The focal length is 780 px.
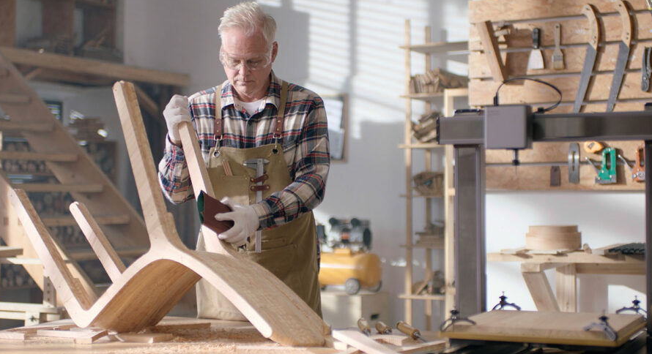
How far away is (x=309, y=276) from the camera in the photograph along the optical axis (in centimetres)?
243

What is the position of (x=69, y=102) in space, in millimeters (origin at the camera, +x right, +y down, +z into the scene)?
(-2662, -778, 8069)

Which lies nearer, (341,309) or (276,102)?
(276,102)

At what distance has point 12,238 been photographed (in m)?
4.83

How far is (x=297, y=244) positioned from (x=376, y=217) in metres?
4.63

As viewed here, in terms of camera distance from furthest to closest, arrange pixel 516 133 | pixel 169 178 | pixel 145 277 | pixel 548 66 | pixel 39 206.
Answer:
pixel 39 206
pixel 548 66
pixel 169 178
pixel 145 277
pixel 516 133

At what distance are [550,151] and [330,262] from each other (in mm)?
3001

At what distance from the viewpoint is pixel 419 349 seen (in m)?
1.55

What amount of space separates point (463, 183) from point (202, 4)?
6947 mm

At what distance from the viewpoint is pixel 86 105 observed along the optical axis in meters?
8.07

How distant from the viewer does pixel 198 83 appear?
7949 millimetres

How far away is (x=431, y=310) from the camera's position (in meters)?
6.55

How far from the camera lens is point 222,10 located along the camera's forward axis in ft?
26.0

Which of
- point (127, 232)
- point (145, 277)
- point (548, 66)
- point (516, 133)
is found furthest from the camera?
point (127, 232)

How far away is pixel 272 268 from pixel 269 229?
131 millimetres

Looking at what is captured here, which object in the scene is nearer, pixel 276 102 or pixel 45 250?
pixel 45 250

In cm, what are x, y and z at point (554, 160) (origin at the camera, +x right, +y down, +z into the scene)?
(113, -8, 387)

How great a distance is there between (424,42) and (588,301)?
3.42 meters

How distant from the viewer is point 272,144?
2.32 metres

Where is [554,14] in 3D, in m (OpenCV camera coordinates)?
(1.13, -0.80, 3.87)

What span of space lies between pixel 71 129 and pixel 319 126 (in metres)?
5.81

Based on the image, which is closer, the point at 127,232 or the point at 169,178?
the point at 169,178

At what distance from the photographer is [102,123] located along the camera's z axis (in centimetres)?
787
